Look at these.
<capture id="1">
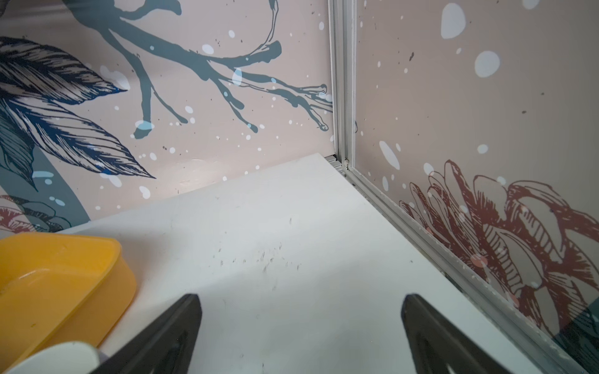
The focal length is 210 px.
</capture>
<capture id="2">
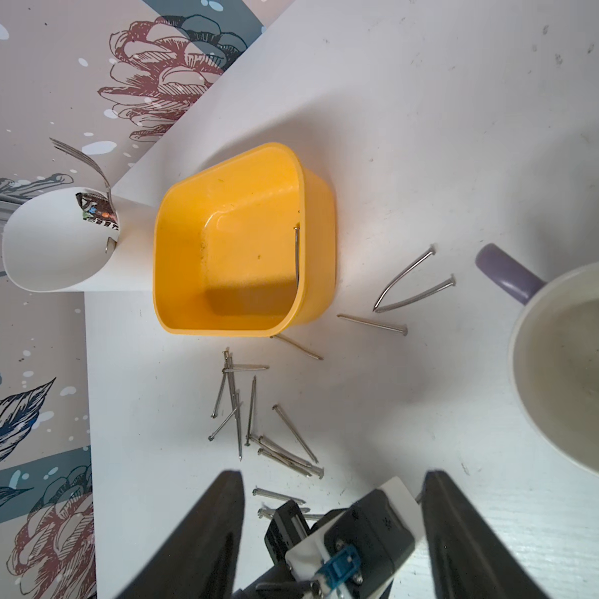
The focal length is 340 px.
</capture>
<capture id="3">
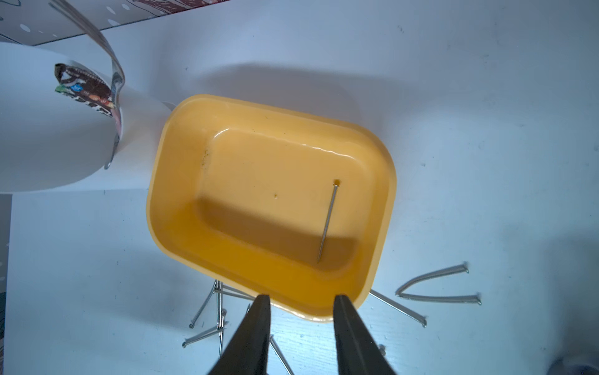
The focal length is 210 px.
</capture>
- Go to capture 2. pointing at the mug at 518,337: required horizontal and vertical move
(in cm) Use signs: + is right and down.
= (8.4, -0.4)
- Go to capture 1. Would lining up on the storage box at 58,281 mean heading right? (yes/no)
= No
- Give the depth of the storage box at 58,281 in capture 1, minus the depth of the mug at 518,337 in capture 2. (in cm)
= 16.1
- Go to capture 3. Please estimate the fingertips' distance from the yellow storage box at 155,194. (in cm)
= 20.5
